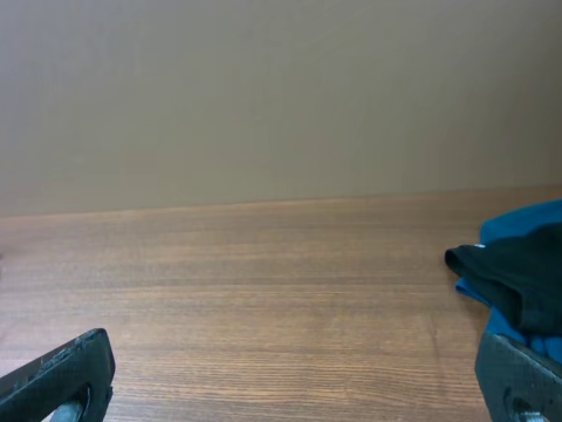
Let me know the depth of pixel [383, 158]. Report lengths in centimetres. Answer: It's roughly 58.3 cm from the lens.
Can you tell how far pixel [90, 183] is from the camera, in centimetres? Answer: The camera is 68.2 cm from pixel [90, 183].
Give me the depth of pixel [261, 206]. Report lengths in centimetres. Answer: 62.8 cm.
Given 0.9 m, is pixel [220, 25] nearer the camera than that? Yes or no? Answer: yes
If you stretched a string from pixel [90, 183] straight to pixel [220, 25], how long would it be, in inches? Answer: Somewhere around 14.1 in.
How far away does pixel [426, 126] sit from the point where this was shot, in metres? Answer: Maybe 0.551 m.
